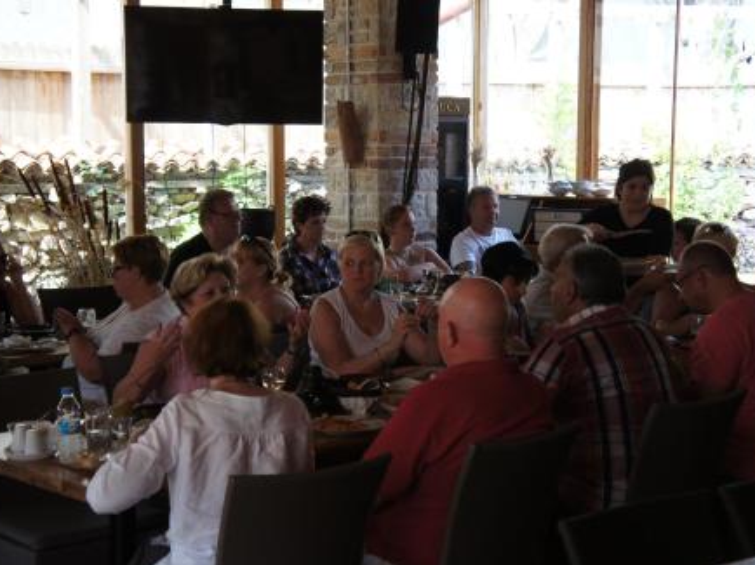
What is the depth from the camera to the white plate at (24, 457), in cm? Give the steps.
Edges: (4, 451), (50, 457)
Real size parallel to the image plane ≈ 13.3 cm
Size in pixels = √((50 − 4)² + (457 − 451)²) = 46 px
Focal length ≈ 1260 px
Depth = focal length × real size / size in pixels = 1260 × 13.3 / 46 = 364.3 cm
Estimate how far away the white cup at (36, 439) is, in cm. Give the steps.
Edges: (35, 425), (35, 457)
Real size parallel to the image plane ≈ 8.9 cm
Size in pixels = 457 − 425 = 32 px
Depth = focal length × real size / size in pixels = 1260 × 8.9 / 32 = 350.4 cm
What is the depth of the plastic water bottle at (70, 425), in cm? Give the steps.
Edges: (69, 387), (71, 463)
Real size parallel to the image plane ≈ 21.7 cm
Size in pixels = √((71 − 69)² + (463 − 387)²) = 76 px
Depth = focal length × real size / size in pixels = 1260 × 21.7 / 76 = 359.8 cm
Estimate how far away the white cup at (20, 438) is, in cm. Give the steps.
Edges: (23, 421), (14, 454)
Real size parallel to the image plane ≈ 10.0 cm
Size in pixels = √((23 − 14)² + (454 − 421)²) = 34 px
Depth = focal length × real size / size in pixels = 1260 × 10.0 / 34 = 370.6 cm
